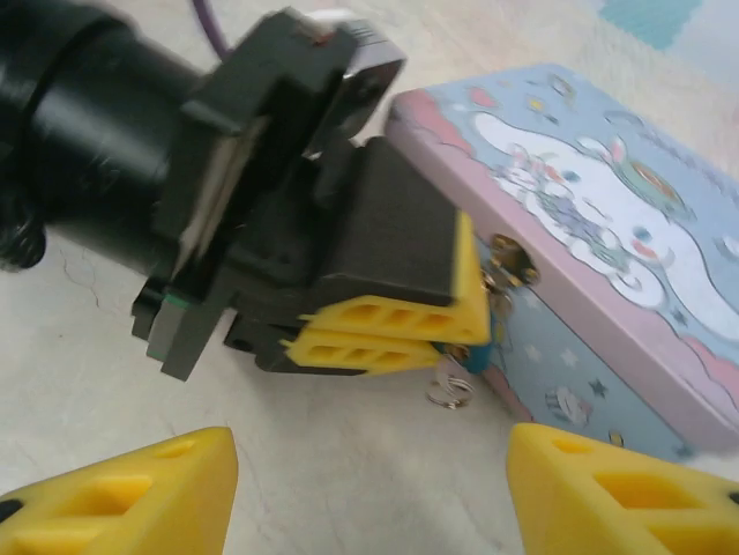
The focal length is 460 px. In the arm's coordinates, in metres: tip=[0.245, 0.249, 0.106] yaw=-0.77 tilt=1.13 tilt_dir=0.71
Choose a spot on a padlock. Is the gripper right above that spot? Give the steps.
Padlock: at (478, 355)
Where the gripper would land: (324, 530)
Offset right in the image ≈ 0.042 m
Offset up in the image ≈ 0.042 m
Image right, in the arm's axes = (cos(yaw), sin(yaw)) = (cos(-0.77), sin(-0.77)) = (0.718, -0.696)
Image up, in the arm's axes = (-sin(yaw), cos(yaw)) = (0.696, 0.718)
Move = offset right × image right + offset up × image up = 0.042 × (0.718, -0.696) + 0.042 × (0.696, 0.718) = (0.059, 0.001) m
Target = tip + move = (0.245, 0.249) + (0.059, 0.001) = (0.304, 0.250) m
Length of the move = √(0.059² + 0.001²) = 0.059 m
Lined up (within 0.02 m)? 0.059 ≥ 0.02, so no
